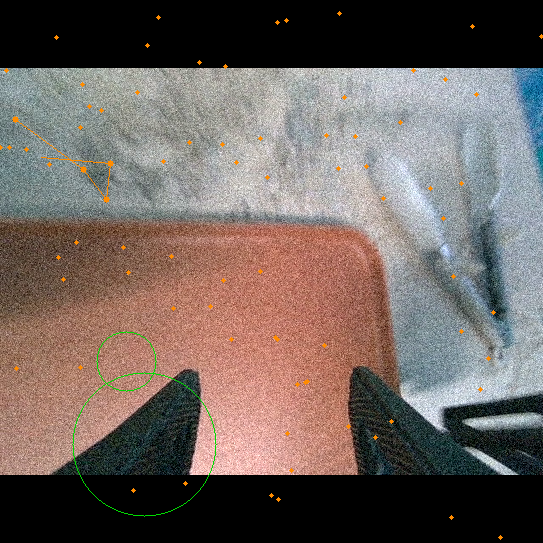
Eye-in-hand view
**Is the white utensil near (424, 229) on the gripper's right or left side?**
right

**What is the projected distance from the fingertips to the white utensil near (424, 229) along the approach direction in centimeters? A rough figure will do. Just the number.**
20

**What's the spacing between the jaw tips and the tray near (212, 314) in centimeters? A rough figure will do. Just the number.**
11

